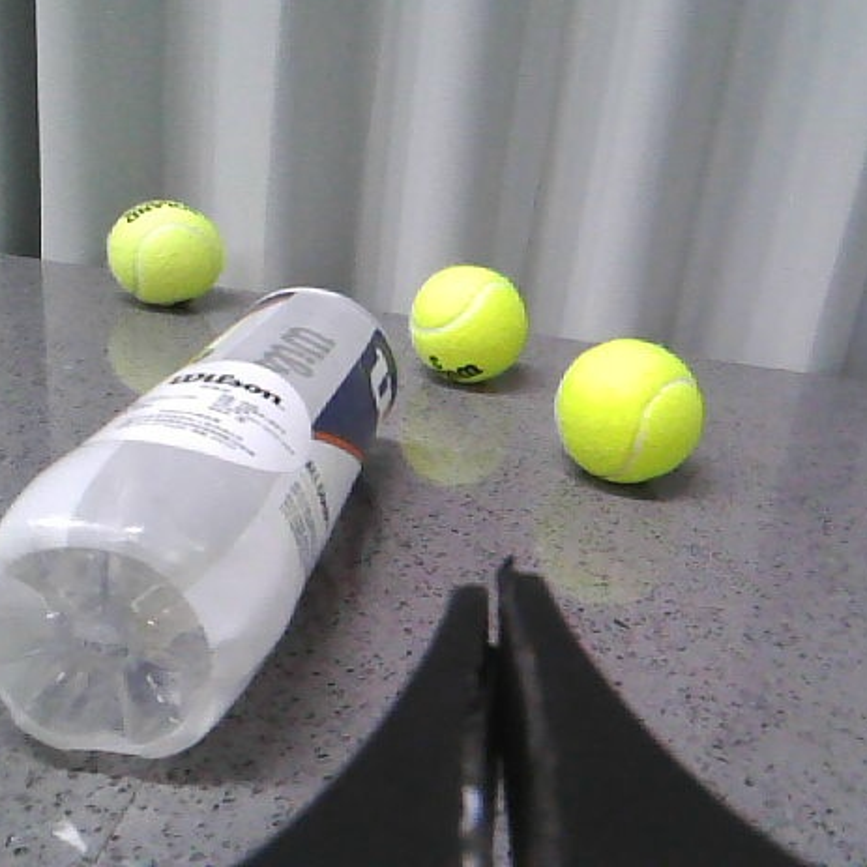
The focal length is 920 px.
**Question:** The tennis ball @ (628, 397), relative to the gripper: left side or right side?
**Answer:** Right.

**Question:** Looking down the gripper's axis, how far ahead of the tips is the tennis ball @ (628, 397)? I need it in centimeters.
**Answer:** 27.7 centimeters.

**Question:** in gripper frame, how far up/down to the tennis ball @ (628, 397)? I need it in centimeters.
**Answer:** 7.0 centimeters down.

